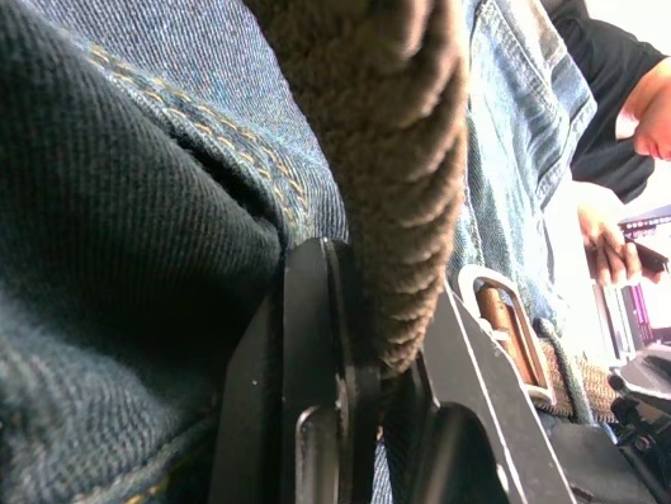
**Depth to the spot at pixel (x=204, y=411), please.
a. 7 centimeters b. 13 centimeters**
a

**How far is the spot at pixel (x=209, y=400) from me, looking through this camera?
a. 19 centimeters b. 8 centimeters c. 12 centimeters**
b

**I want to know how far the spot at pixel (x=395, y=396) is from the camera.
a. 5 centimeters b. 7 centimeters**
b

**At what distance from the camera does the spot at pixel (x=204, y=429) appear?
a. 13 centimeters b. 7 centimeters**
b

